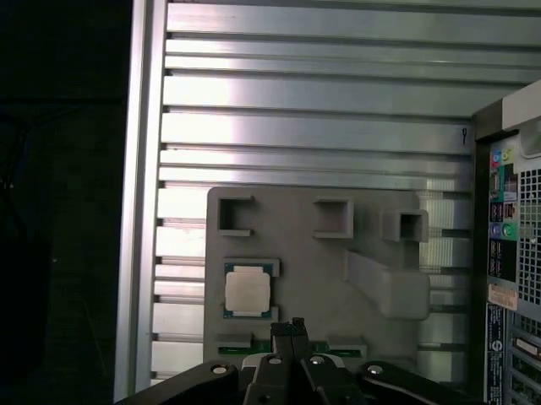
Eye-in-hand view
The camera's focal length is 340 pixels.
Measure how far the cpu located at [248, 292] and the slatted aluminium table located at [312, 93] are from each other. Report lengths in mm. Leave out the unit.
215

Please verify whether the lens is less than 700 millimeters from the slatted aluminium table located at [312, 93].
Yes

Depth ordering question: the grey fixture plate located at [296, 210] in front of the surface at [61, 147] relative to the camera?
Yes

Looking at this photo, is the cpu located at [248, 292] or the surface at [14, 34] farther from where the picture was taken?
surface at [14, 34]

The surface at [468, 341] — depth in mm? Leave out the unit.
345

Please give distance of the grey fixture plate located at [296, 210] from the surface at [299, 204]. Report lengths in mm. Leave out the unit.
7

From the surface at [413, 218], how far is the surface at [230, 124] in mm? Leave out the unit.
206

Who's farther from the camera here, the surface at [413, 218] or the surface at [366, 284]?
surface at [413, 218]

